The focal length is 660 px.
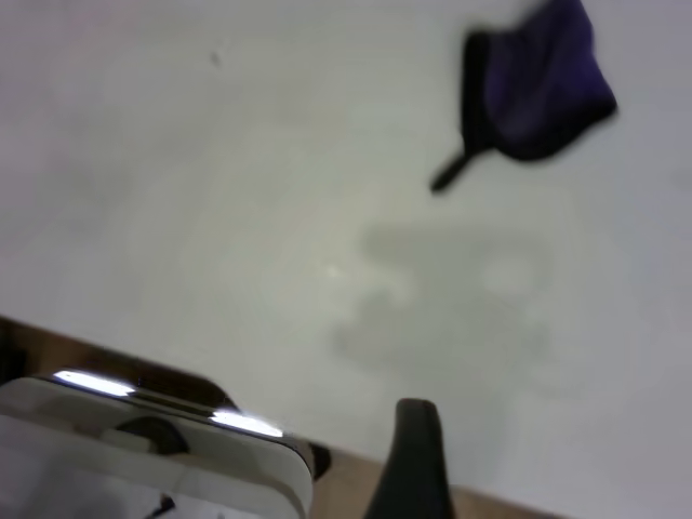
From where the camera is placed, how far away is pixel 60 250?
517 mm

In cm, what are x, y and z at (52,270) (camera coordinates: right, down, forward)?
(-22.4, 0.4, 51.8)

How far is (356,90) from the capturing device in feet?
1.679

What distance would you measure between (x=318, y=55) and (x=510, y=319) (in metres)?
0.254

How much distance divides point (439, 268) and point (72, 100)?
1.029ft

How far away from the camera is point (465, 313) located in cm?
51.5

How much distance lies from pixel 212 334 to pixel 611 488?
0.333m

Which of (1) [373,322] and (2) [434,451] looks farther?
(1) [373,322]

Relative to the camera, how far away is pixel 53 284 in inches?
20.39

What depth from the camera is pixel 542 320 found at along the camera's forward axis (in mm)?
515

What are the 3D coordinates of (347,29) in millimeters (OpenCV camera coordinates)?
(6, -182, 511)

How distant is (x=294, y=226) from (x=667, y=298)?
0.967 feet

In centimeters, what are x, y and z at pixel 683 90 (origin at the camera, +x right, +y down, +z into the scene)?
(26.4, -13.5, 51.0)

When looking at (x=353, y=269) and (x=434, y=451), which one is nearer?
(x=434, y=451)

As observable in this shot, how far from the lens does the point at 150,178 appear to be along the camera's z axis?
515 mm

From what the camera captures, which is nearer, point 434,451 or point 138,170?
point 434,451

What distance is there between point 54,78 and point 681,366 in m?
0.535

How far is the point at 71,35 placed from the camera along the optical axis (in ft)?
1.684

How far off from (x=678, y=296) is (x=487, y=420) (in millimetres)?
176

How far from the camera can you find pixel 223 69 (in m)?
0.513

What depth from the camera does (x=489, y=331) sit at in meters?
0.516
